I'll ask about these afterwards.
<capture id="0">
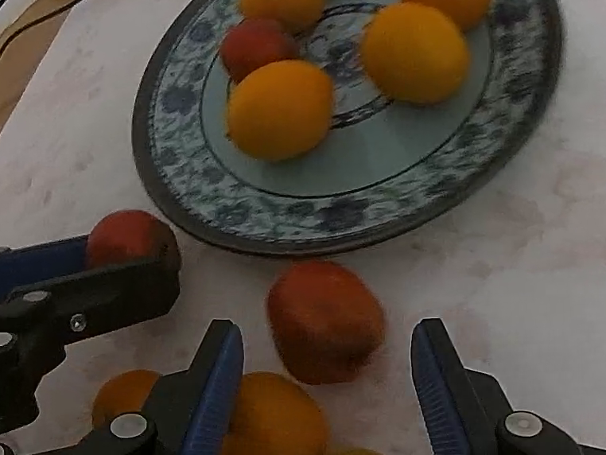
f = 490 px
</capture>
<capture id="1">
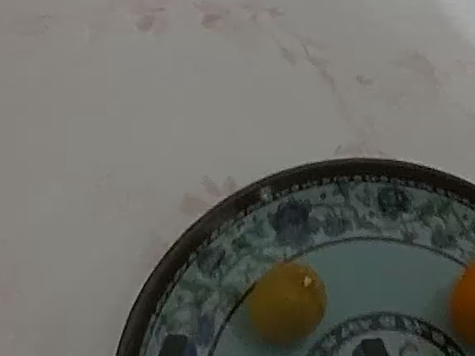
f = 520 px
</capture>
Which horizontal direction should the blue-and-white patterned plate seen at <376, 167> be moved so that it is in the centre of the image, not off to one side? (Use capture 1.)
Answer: Left
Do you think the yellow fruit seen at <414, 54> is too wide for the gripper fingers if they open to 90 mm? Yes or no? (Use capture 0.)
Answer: No
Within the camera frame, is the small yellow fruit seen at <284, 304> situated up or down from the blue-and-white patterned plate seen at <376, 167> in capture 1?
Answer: Down
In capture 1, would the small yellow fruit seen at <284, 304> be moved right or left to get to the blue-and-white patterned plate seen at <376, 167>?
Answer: Right
